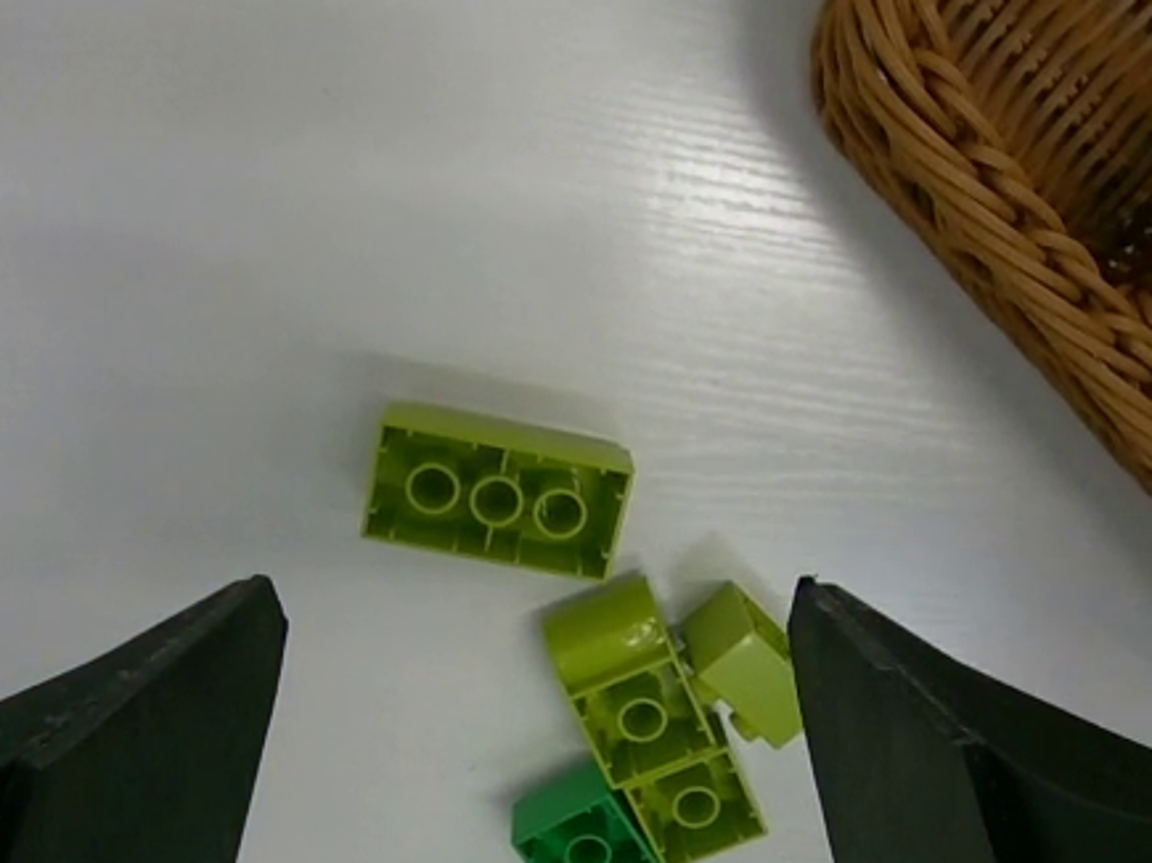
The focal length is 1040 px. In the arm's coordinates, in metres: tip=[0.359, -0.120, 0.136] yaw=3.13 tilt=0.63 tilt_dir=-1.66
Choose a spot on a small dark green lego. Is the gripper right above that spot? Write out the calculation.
Small dark green lego: pixel (578, 837)
Spot straight below the gripper: (525, 441)
Offset right in the picture ≈ 0.012 m
Offset up in the picture ≈ -0.113 m
Picture right, in the arm's axes = (cos(yaw), sin(yaw)) = (cos(3.13), sin(3.13)) = (-1.000, 0.012)
Picture up, in the arm's axes = (-sin(yaw), cos(yaw)) = (-0.012, -1.000)
Move = offset right × picture right + offset up × picture up = 0.012 × (-1.000, 0.012) + (-0.113) × (-0.012, -1.000) = (-0.011, 0.113) m
Target = tip + move = (0.359, -0.120) + (-0.011, 0.113) = (0.348, -0.007) m
Distance to move = √((-0.011)² + 0.113²) = 0.114 m
Lined up (within 0.02 m)? 0.114 ≥ 0.02, so no
